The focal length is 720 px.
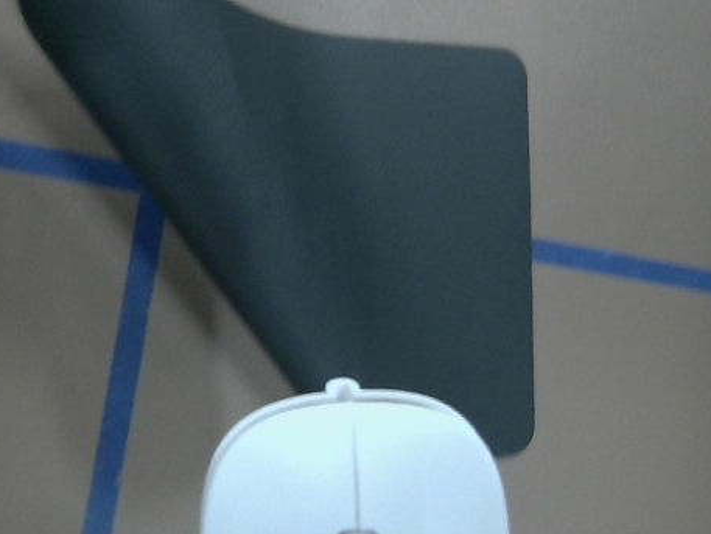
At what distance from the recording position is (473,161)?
0.970ft

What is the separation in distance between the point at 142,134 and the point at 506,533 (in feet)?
0.552

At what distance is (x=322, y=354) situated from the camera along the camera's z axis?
26.0 centimetres

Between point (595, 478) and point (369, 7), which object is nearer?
point (369, 7)

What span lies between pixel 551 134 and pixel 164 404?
193 mm

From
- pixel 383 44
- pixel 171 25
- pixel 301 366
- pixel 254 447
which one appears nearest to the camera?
pixel 254 447

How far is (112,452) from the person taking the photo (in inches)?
9.81

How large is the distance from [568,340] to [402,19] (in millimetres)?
149

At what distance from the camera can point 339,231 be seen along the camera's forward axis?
26.7 cm

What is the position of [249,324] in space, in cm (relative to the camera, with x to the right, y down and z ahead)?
(-3.7, 2.0, 25.2)

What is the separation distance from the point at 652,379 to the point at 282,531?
0.244 metres

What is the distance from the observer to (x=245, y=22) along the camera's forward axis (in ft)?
0.828

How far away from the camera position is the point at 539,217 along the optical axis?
1.015ft

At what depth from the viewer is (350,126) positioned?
0.896 ft

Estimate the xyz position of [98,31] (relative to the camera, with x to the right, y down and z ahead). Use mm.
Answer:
(-83, -76, 228)

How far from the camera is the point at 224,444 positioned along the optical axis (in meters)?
0.131

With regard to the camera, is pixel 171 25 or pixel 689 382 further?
pixel 689 382

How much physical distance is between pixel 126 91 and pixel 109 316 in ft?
0.257

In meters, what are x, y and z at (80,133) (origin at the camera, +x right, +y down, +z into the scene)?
(-0.097, -0.047, 0.248)

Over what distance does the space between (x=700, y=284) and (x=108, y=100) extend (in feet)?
0.869

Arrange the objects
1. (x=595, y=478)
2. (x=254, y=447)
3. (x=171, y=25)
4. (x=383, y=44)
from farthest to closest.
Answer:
(x=595, y=478), (x=383, y=44), (x=171, y=25), (x=254, y=447)

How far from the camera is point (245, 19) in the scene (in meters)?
0.253

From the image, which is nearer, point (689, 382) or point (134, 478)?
point (134, 478)
